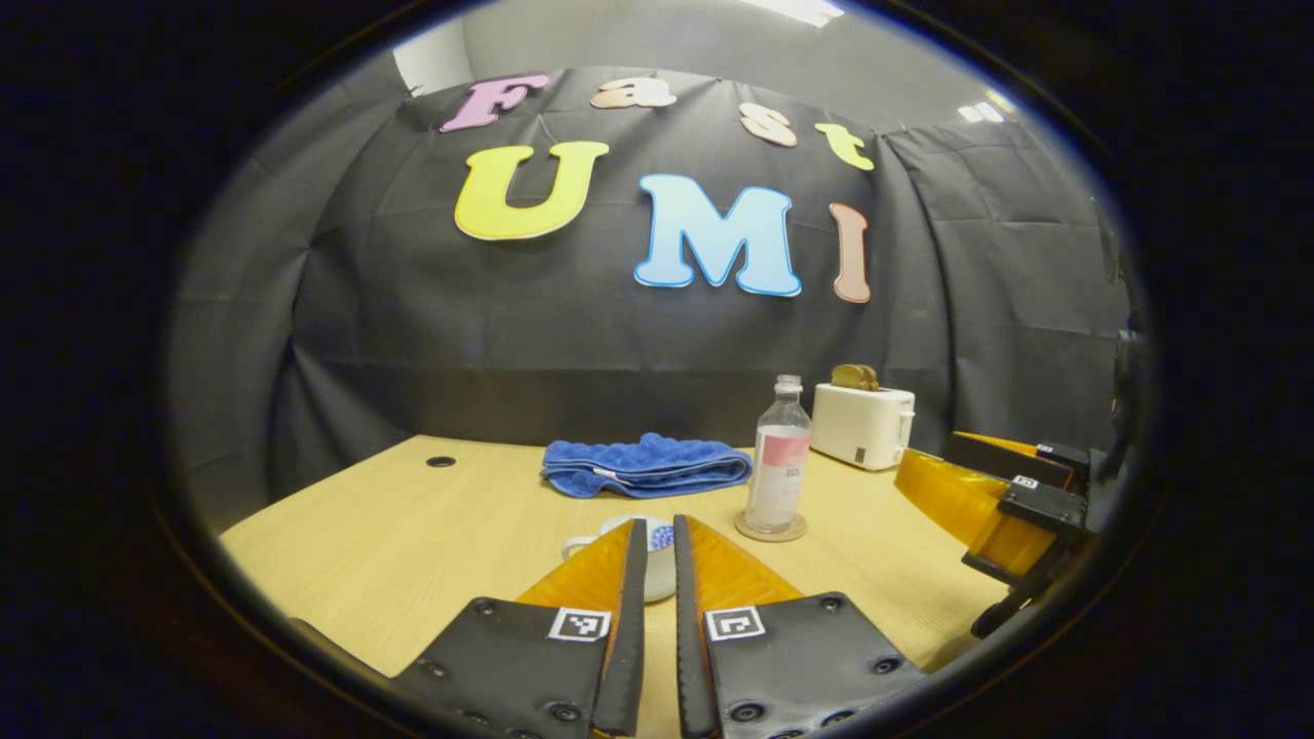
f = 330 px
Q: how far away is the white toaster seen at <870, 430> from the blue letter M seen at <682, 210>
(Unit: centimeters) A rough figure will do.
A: It comes to 65 cm.
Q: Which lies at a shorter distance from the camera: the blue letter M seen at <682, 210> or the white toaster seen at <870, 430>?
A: That's the white toaster.
